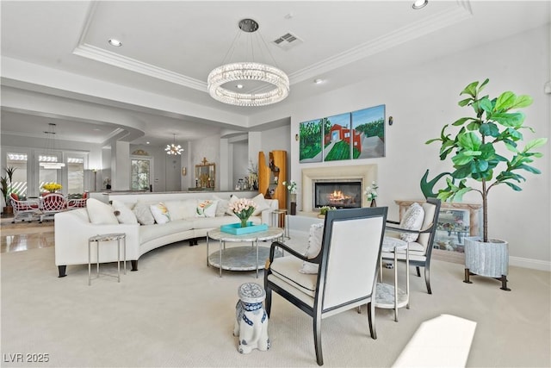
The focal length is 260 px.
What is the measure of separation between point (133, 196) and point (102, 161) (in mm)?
7916

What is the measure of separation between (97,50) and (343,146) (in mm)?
4387

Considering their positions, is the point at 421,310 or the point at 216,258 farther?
the point at 216,258

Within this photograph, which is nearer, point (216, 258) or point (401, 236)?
point (401, 236)

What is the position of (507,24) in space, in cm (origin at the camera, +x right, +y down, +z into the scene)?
(288, -198, 327)

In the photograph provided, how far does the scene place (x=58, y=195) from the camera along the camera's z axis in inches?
315

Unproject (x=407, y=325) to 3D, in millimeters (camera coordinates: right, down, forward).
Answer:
(1043, 1115, 2076)

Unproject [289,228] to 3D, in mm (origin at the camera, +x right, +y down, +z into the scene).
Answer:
(323, 1017, 5977)

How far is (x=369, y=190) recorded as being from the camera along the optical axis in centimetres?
451

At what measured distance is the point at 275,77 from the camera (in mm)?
3385

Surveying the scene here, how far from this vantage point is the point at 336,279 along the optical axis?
167cm

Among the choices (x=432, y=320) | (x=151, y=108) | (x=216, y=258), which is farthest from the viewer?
(x=151, y=108)

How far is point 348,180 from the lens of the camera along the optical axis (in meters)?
5.30

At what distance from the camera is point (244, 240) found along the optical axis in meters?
3.19

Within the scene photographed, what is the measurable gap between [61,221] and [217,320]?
7.94 feet

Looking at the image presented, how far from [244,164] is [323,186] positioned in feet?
14.3

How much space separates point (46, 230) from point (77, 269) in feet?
14.3

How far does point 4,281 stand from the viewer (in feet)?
9.86

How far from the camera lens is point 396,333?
1.96 metres

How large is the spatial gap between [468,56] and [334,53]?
193 centimetres

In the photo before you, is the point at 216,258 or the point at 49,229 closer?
the point at 216,258

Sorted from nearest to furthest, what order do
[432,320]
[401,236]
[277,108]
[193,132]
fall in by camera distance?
[432,320] → [401,236] → [277,108] → [193,132]

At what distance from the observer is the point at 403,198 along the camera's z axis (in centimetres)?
447
